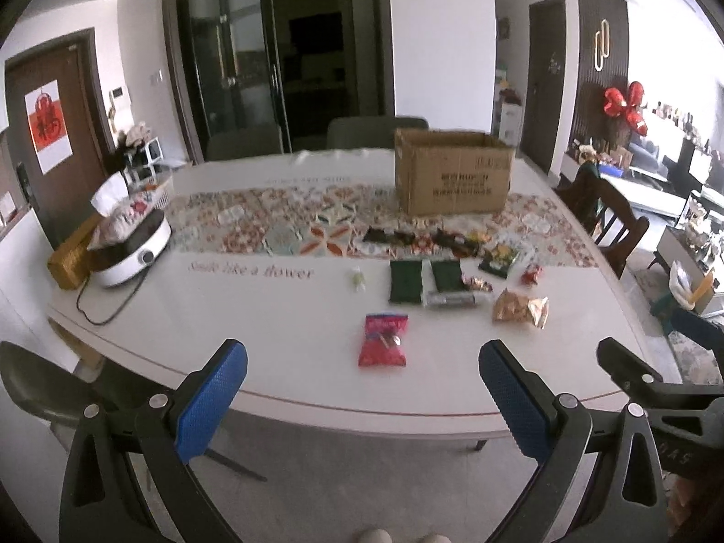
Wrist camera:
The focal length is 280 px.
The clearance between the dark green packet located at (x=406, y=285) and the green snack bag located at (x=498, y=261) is 4.0 inches.
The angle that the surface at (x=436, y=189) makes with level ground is 89 deg.
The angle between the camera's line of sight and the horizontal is 43 deg.
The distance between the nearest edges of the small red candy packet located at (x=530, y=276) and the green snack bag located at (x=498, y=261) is 0.9 inches.
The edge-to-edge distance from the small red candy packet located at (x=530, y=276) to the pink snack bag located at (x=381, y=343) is 8.1 inches.
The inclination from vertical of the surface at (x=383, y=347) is 88 deg.
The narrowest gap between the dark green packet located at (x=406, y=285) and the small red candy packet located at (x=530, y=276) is 6.5 inches.
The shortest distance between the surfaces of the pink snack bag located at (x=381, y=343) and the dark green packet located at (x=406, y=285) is 1.4 inches.
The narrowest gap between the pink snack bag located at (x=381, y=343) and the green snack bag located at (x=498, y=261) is 6.7 inches.
